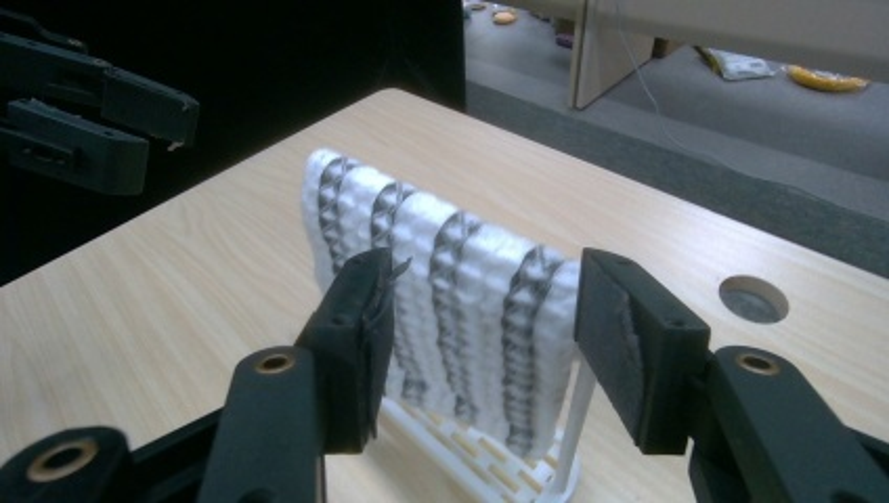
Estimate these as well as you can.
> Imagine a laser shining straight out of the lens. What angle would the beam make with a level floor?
46°
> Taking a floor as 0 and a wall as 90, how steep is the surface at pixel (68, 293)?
0°
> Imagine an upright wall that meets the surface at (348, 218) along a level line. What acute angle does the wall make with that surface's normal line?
71°
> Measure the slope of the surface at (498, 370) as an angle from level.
87°
